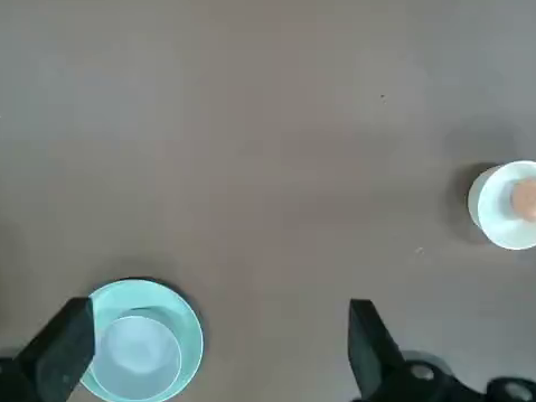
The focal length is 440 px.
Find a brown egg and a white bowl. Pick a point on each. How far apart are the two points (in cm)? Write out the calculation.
Brown egg: pixel (532, 192), depth ≈ 57.2 cm
White bowl: pixel (509, 231), depth ≈ 59.5 cm
Difference across the image ≈ 5.8 cm
Depth difference = 59.5 - 57.2 = 2.3 cm
Distance = sqrt(difference across the image^2 + depth difference^2) = sqrt(5.8^2 + 2.3^2) = 6.2 cm
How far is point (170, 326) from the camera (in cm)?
59.0
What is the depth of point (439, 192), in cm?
61.0
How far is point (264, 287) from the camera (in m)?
0.613
